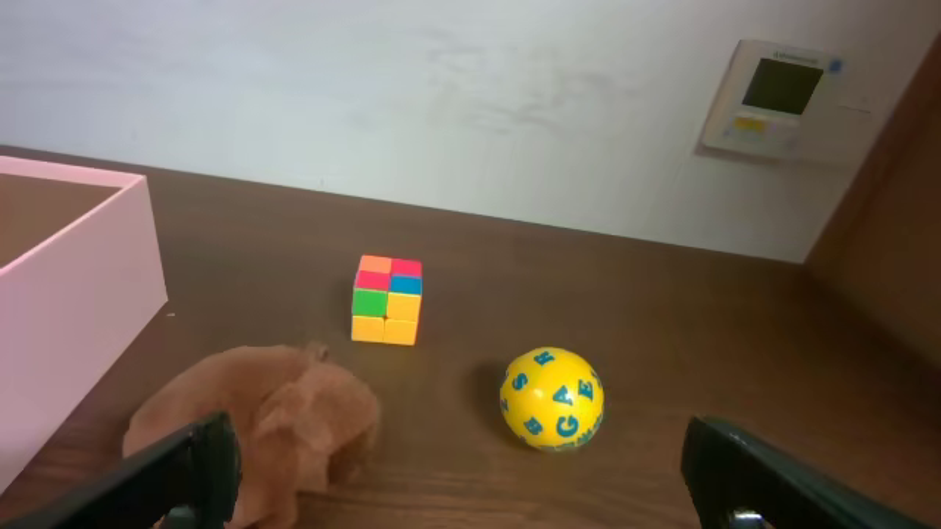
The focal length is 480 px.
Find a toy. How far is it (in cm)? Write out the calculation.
Pixel: (302, 409)
Opposite edges: (188, 369), (324, 491)
Apparent size = sqrt((324 - 188)^2 + (491 - 369)^2) = 183 px
True size: about 9.0 cm
Depth = focal length * true size / apparent size = 480 * 9.0 / 183 = 23.6 cm
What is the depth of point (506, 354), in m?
0.390
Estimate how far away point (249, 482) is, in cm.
21.1
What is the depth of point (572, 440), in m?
0.280
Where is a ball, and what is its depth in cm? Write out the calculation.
Pixel: (550, 390)
Opposite edges: (500, 398), (603, 398)
Apparent size = 603 - 500 = 103 px
True size: about 6.2 cm
Depth = focal length * true size / apparent size = 480 * 6.2 / 103 = 28.9 cm
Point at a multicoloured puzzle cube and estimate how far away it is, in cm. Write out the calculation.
Pixel: (387, 287)
Opposite edges: (382, 341), (390, 259)
Apparent size = sqrt((390 - 382)^2 + (341 - 259)^2) = 82 px
True size: about 6.4 cm
Depth = focal length * true size / apparent size = 480 * 6.4 / 82 = 37.5 cm
